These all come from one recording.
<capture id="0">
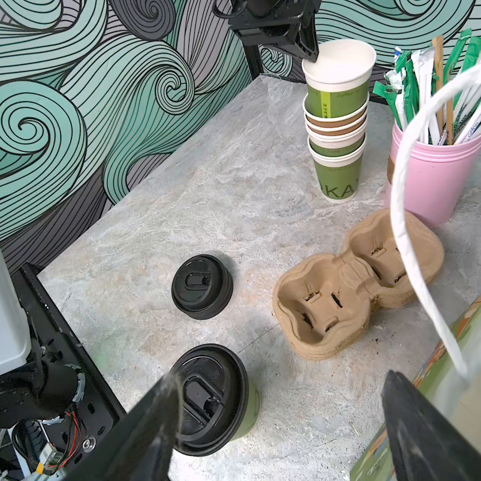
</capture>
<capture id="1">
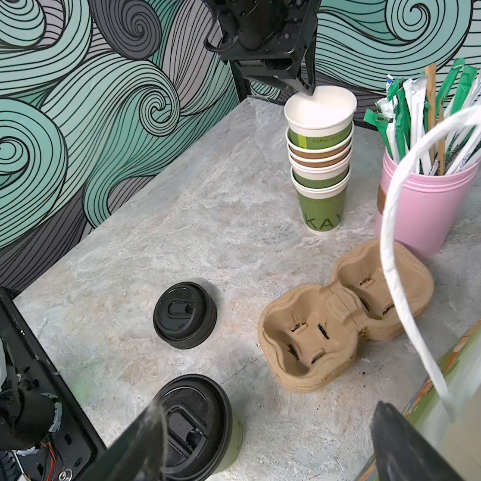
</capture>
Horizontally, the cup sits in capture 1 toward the right.
